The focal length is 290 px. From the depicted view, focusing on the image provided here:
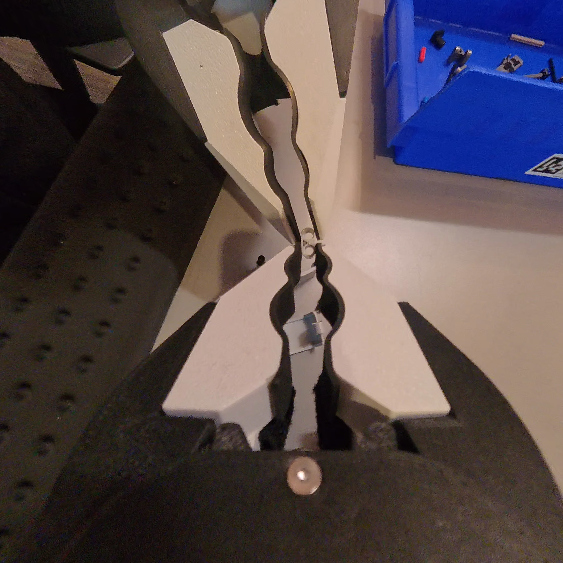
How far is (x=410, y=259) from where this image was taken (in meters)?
0.231

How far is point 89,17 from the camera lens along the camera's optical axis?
0.246 metres

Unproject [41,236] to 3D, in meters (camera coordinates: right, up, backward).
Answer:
(-0.150, 0.029, -0.199)

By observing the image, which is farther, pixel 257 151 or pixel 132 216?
pixel 132 216

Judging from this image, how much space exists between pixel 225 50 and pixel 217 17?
23 millimetres

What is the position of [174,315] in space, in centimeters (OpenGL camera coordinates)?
(-7.3, -2.3, -21.2)

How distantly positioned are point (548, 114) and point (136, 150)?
0.279m

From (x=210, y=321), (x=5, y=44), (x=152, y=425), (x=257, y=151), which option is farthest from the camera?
(x=5, y=44)

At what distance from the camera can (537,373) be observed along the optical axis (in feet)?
0.703

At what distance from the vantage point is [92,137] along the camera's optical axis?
0.218m

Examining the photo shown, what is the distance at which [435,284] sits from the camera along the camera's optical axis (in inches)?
8.95

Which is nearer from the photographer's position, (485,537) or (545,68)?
(485,537)

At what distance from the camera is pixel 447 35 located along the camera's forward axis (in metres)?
0.290

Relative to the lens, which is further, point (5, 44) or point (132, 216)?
point (5, 44)

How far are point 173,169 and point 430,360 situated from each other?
8.28 inches

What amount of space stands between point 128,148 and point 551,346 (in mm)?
360

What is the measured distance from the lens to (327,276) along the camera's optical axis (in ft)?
0.346

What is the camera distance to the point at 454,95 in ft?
0.546

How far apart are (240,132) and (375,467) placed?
129mm

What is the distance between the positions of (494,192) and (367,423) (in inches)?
11.01

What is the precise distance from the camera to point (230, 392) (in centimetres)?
6.9

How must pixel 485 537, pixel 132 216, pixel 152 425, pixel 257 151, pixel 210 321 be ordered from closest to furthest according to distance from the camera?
1. pixel 485 537
2. pixel 152 425
3. pixel 210 321
4. pixel 257 151
5. pixel 132 216

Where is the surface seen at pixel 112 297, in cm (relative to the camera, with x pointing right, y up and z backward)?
(-10.4, -1.0, -19.3)
